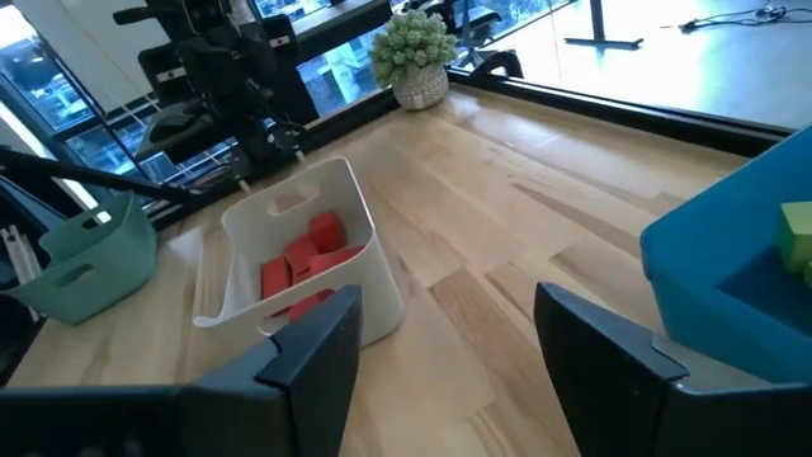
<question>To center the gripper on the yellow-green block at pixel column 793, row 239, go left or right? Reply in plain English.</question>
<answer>The yellow-green block at pixel column 793, row 239 is positioned to the gripper's right.</answer>
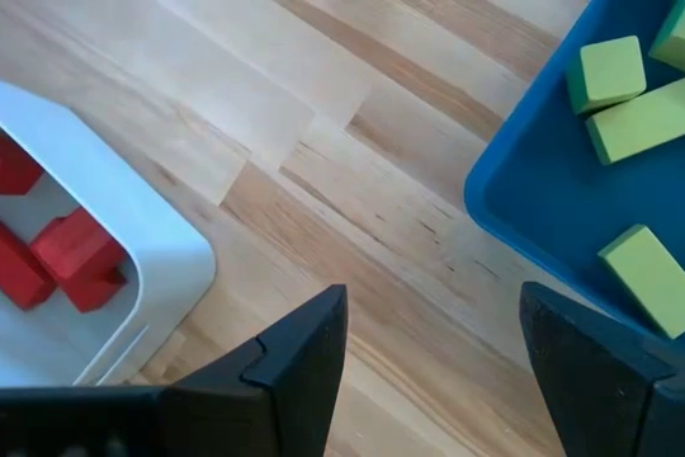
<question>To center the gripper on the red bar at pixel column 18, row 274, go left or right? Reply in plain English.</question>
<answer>The red bar at pixel column 18, row 274 is positioned to the gripper's left.</answer>
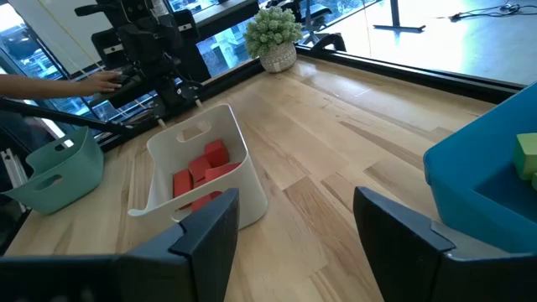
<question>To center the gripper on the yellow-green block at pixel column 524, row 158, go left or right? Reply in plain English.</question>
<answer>The yellow-green block at pixel column 524, row 158 is positioned to the gripper's right.</answer>
